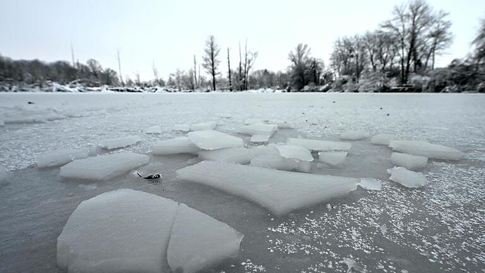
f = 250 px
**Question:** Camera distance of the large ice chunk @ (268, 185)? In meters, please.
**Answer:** 0.754 m.

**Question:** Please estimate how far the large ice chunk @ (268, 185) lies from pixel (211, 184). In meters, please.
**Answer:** Roughly 0.196 m.

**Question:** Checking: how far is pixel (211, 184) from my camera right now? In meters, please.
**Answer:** About 0.828 m.

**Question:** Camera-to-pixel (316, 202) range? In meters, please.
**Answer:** The camera is 0.726 m from pixel (316, 202).

